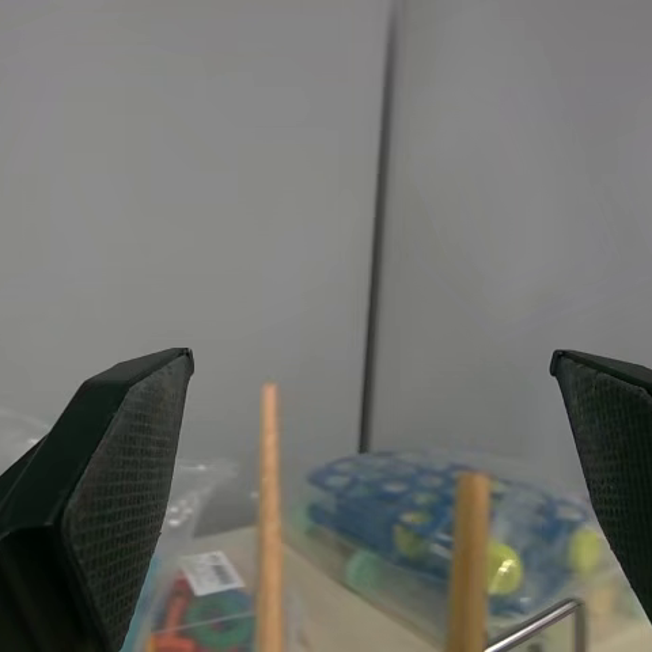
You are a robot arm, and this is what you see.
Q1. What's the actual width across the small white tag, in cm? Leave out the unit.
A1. 3.9

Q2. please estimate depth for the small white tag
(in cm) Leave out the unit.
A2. 40.1

